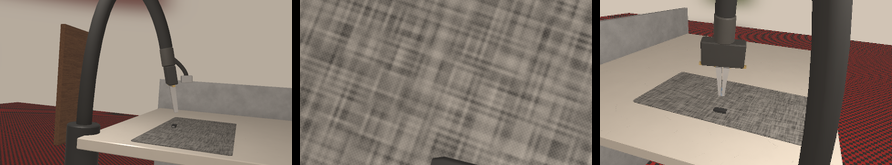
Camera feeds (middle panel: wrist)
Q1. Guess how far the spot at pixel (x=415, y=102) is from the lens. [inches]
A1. Roughly 5.9 in.

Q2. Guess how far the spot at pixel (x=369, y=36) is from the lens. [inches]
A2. Roughly 6.2 in.

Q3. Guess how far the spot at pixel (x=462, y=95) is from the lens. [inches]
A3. Roughly 5.8 in.

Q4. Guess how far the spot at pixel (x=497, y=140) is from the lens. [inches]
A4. Roughly 5.5 in.

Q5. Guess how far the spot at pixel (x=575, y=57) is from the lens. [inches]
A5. Roughly 5.6 in.

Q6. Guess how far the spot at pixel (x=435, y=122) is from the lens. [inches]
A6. Roughly 5.7 in.

